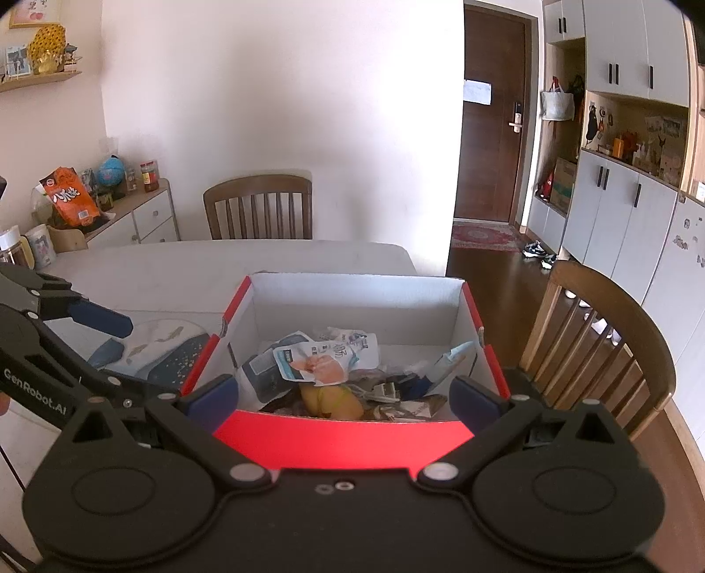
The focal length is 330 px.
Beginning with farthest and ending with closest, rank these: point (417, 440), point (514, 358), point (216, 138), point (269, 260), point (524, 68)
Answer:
point (524, 68)
point (514, 358)
point (216, 138)
point (269, 260)
point (417, 440)

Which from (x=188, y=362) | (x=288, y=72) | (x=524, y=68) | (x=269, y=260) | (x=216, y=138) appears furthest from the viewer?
(x=524, y=68)

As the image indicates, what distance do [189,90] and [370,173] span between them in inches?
34.62

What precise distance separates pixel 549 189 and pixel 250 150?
2408 mm

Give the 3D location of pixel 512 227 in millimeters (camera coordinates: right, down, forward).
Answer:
(1656, -729, 2906)

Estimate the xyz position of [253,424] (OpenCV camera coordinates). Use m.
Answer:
(-0.072, 0.096, 0.235)

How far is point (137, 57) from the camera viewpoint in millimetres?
944

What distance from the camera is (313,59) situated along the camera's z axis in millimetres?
1014

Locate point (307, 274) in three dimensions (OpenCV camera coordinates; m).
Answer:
(-0.047, -0.033, 0.408)

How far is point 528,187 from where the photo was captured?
256.6 cm

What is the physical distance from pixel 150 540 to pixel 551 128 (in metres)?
3.27

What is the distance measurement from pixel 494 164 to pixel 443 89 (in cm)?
196.3

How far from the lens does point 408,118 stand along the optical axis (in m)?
1.14

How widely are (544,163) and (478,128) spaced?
685 mm

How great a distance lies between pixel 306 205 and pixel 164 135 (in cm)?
75.7

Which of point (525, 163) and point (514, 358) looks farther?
point (525, 163)

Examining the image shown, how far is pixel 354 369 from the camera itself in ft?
1.06

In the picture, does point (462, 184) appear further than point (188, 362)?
Yes

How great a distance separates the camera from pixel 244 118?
1.16m

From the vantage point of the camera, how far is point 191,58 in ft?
3.22

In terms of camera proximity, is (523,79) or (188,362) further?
(523,79)

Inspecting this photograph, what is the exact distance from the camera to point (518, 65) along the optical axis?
6.812 ft

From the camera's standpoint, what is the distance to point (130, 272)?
66.5 centimetres
